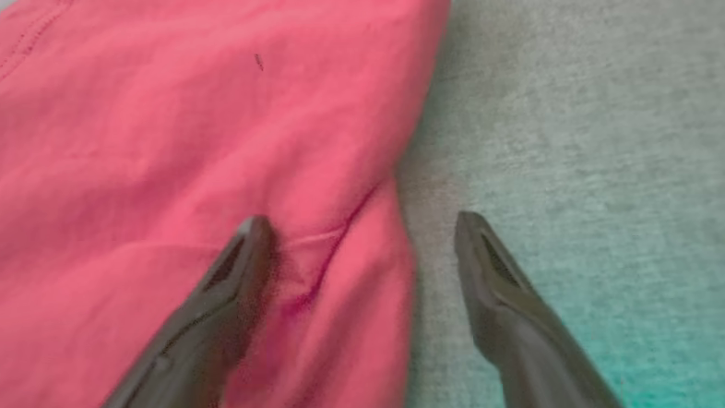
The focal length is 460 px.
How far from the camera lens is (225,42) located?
0.114 m

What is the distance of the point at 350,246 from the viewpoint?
0.315 ft

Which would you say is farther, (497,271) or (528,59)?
(528,59)

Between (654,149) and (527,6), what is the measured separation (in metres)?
0.054

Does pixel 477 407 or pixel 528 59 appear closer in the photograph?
pixel 477 407

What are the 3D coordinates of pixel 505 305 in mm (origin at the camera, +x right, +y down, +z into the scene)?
(25, 17, 80)

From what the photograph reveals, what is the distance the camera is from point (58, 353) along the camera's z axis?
0.303 ft

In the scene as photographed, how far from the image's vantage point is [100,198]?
0.357ft

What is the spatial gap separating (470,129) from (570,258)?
1.53 inches

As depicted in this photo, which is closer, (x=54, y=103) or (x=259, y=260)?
(x=259, y=260)

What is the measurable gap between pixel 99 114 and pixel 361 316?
87mm

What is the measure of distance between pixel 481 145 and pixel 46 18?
13.6cm

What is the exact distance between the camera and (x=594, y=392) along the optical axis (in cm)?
6.4

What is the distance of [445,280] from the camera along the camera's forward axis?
0.100 metres

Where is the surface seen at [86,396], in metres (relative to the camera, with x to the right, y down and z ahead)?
(-0.055, 0.038, 0.089)

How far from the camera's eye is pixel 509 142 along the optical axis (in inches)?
4.27

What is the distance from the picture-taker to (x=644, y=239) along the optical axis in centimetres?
9.0

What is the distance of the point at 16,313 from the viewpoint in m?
0.098

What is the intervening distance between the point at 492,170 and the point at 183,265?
0.241 feet

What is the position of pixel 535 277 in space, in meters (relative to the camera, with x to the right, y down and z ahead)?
(0.035, 0.015, 0.094)
